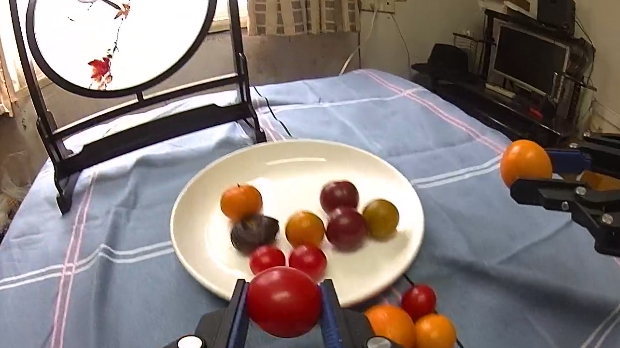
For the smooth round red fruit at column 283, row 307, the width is 2.8 centimetres.
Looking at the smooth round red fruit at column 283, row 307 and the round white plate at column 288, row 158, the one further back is the round white plate.
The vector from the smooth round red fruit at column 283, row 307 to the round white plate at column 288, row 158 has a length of 30.1 centimetres.
